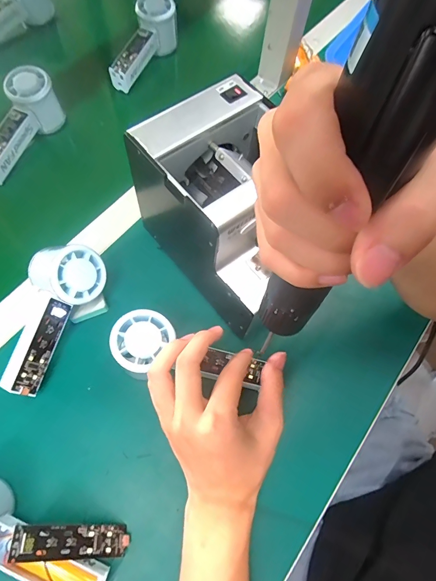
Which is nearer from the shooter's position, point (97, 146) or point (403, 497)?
point (403, 497)

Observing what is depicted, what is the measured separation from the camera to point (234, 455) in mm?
239

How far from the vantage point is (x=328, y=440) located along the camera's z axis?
344mm

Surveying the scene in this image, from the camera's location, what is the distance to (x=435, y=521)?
0.317m

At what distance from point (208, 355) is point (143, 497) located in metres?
0.142

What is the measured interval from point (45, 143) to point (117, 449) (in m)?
0.432

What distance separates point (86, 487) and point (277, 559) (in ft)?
0.603

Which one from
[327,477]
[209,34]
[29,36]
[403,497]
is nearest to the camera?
[327,477]

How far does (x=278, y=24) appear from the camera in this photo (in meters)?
0.485

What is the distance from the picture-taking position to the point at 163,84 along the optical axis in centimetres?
58.9

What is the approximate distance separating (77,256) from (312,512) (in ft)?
1.096

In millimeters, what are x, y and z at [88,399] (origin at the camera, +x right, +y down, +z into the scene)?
(-130, 110, 336)

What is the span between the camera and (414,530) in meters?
0.331

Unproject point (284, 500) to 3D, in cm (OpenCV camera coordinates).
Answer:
(6.4, 20.3, 32.1)

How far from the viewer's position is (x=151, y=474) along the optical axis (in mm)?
311

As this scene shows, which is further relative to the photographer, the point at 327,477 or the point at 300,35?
the point at 300,35

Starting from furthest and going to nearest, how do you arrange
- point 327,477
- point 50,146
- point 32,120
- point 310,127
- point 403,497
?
point 50,146
point 32,120
point 403,497
point 327,477
point 310,127

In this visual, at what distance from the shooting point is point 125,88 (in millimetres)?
526

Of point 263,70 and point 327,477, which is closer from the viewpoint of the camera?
point 327,477

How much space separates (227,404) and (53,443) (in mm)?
193

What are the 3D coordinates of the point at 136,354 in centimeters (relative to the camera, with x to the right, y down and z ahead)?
(-7.3, 5.8, 30.3)

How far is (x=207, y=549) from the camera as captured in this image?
0.817 feet

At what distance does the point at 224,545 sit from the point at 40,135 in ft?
1.771
